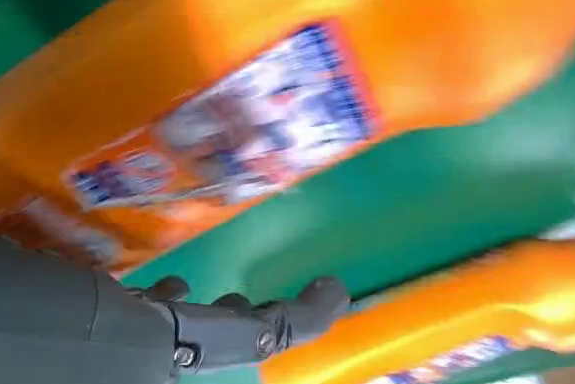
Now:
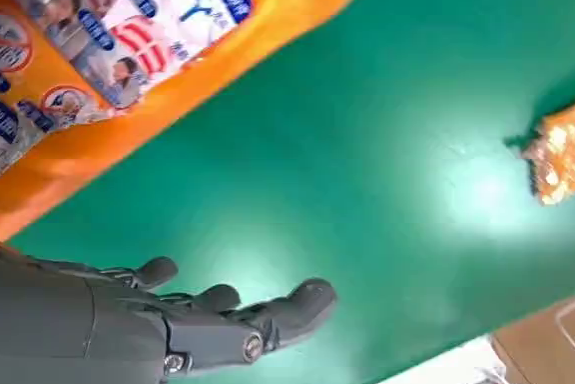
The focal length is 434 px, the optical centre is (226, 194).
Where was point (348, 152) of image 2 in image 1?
[420, 190]
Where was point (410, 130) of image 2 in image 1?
[492, 174]
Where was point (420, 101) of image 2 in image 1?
[509, 146]
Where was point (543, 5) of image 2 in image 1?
out of view
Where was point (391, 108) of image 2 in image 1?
[475, 151]
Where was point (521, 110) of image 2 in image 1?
out of view
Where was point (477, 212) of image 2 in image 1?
hidden
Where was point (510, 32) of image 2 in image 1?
out of view
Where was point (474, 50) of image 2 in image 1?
out of view
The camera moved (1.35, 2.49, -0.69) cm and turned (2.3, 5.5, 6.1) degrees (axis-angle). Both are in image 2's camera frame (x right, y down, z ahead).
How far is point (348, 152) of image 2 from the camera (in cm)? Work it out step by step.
Match in image 1: (420, 190)
Lens distortion: small
Corrected for the turn = (420, 190) rotated by (-2.3, -5.5, -6.1) degrees = (371, 190)
Disparity in y = 190 − 152 = 38 px
Pixels from centre = 190 − 194 = -4 px
Depth = (focal length × move down − pixels from centre × move ahead) ÷ disparity = (434 × 2.49 − (-4) × (-0.69)) ÷ 38 = (1080.66 − 2.76) ÷ 38 = 1077.9 ÷ 38 = 28.4 cm
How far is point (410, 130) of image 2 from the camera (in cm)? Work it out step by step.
Match in image 1: (492, 174)
Lens distortion: small
Corrected for the turn = (492, 174) rotated by (-2.3, -5.5, -6.1) degrees = (435, 167)
Disparity in y = 167 − 130 = 37 px
Pixels from centre = 167 − 194 = -27 px
Depth = (focal length × move down − pixels from centre × move ahead) ÷ disparity = (434 × 2.49 − (-27) × (-0.69)) ÷ 37 = (1080.66 − 18.63) ÷ 37 = 1062.03 ÷ 37 = 28.7 cm
